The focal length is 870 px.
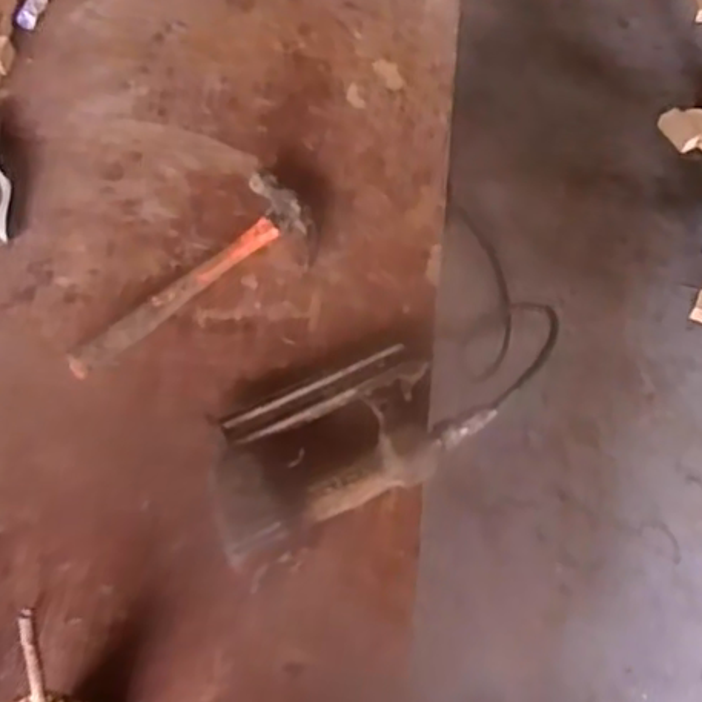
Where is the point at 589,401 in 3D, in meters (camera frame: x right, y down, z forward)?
(0.453, 0.093, 1.632)

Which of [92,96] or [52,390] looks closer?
[52,390]

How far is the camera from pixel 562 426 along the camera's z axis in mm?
1606

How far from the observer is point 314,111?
1.050 meters

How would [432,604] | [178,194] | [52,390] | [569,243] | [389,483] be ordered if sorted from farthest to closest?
[569,243], [432,604], [178,194], [52,390], [389,483]

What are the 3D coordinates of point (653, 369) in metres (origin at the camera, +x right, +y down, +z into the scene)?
(0.589, 0.033, 1.657)

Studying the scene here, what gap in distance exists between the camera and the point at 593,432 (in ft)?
5.250

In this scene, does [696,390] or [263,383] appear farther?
[696,390]

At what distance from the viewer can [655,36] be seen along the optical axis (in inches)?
82.29

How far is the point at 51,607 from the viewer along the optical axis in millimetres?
802

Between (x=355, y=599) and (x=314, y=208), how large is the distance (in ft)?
1.430

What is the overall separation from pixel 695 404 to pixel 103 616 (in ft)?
3.906

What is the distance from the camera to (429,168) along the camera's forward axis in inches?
39.09

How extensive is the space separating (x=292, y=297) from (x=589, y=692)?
0.889m

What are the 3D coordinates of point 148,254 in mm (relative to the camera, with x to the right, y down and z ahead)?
(-219, -109, 974)

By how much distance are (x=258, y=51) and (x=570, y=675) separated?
107.6cm

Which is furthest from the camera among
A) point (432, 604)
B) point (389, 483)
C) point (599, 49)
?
point (599, 49)

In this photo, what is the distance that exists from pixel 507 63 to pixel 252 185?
47.39 inches

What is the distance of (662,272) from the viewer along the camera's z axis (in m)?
1.769

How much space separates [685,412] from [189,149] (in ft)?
3.465

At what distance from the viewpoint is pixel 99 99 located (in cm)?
108.7

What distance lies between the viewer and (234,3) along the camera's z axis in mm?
1150
